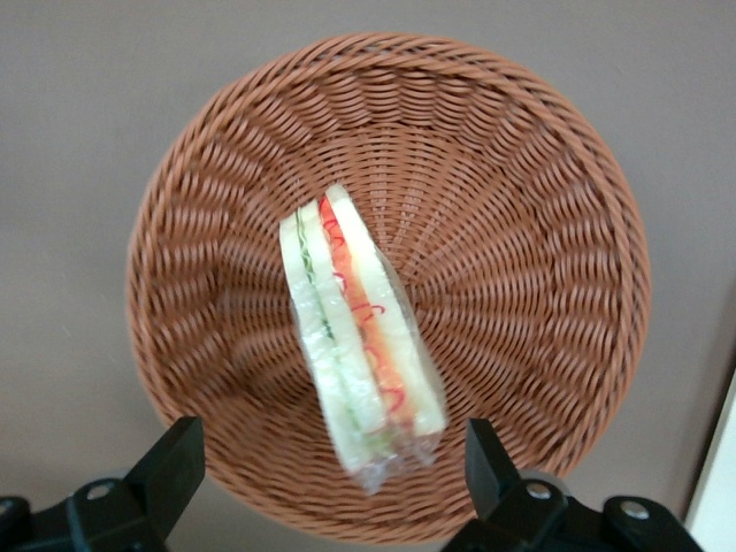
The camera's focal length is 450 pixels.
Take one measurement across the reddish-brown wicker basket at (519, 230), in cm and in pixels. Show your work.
Actual size ≈ 29.0 cm
Opposite edges: (157, 407), (615, 162)
Size in the image = √((615 − 157)² + (407 − 162)²) = 519 px
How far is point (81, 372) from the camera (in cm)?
31.1
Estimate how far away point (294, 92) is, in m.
0.237
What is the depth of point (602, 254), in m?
0.255
